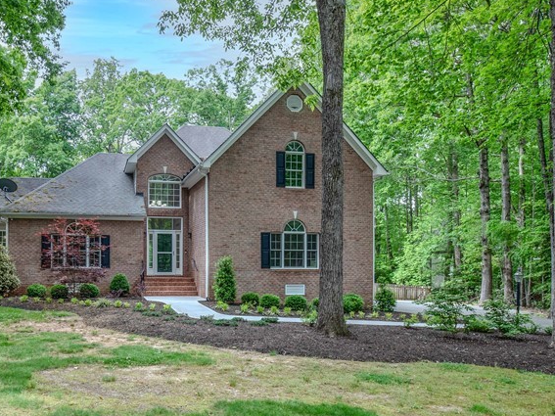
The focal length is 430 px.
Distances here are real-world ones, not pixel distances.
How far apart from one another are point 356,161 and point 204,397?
13844 mm

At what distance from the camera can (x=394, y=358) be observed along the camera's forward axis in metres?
7.37

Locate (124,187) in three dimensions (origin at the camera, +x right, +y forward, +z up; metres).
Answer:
(-6.39, 17.16, 0.86)

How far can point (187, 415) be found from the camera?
3790mm

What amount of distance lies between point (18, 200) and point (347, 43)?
50.8 ft

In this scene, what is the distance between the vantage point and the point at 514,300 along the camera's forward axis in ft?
64.5

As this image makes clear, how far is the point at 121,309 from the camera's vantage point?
11780 millimetres

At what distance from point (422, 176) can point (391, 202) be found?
4.54 meters

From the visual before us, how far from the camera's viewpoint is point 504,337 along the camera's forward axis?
1025 centimetres

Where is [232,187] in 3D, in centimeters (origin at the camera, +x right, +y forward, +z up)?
(-172, 1548, 68)

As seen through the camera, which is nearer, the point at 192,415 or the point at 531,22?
the point at 192,415

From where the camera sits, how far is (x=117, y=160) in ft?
62.7

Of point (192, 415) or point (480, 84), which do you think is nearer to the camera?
point (192, 415)

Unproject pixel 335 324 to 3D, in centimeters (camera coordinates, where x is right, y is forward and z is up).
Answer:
(108, 900, -240)

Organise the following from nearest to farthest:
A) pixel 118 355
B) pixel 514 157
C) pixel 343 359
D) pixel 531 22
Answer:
pixel 118 355 < pixel 343 359 < pixel 531 22 < pixel 514 157

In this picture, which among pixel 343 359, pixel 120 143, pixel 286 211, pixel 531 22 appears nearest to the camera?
pixel 343 359

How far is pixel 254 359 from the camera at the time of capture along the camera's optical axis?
21.5 feet

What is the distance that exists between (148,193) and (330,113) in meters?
9.70

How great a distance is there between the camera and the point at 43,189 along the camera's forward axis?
15632 mm

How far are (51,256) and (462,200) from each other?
18.7 m

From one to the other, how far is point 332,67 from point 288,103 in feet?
23.0

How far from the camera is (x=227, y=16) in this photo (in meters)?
10.6

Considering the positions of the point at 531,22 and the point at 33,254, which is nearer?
the point at 531,22
